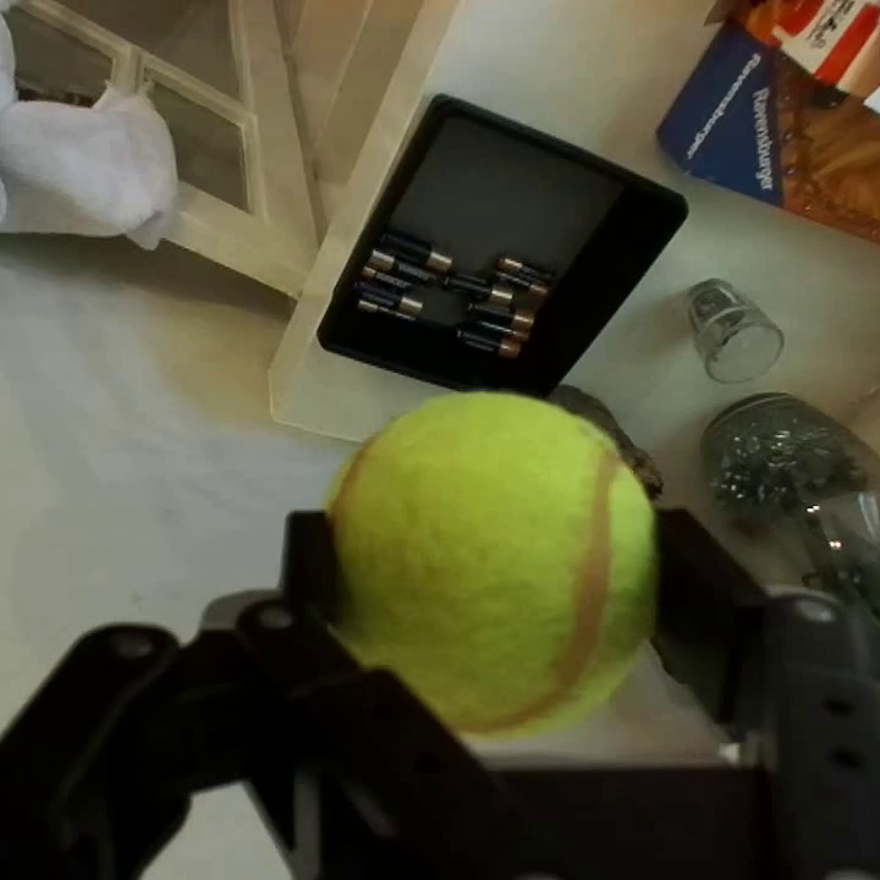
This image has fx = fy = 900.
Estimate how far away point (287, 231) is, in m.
0.729
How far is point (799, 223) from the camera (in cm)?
59.4
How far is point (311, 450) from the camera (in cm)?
65.9
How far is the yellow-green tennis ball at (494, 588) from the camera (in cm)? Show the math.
Actual span ~ 5.9 cm
Opposite edges: (483, 393), (503, 737)
Span in pixels = sqrt((503 - 483)**2 + (737 - 393)**2) = 345 px
Depth = focal length * actual span / span in pixels = 900 * 5.9 / 345 = 15.4 cm
